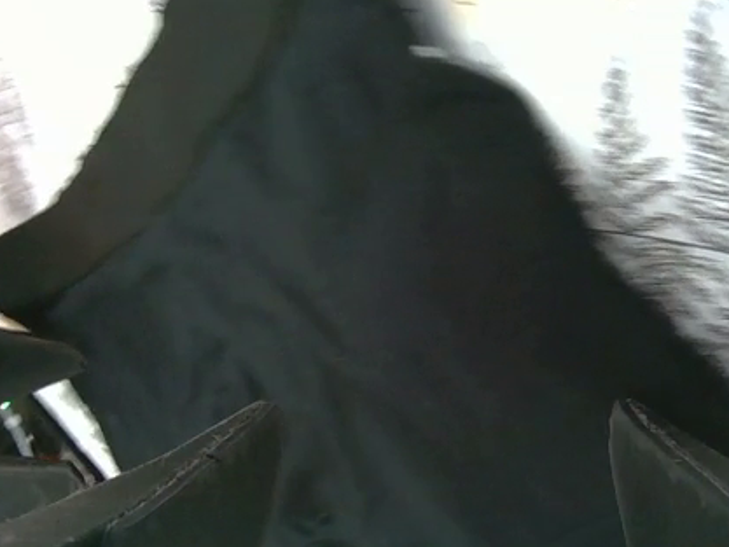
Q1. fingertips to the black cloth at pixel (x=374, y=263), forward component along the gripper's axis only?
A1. Roughly 49 millimetres ahead of the tips.

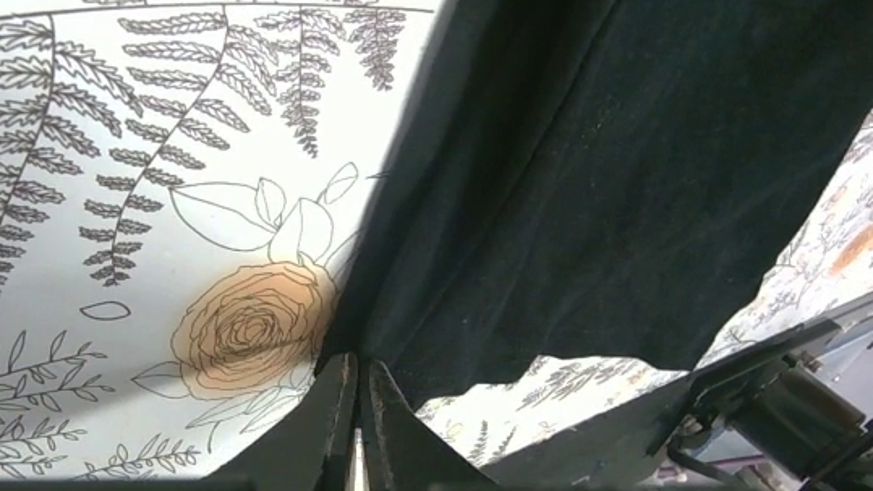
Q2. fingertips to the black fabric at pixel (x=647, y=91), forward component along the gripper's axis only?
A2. Roughly 61 millimetres ahead of the tips.

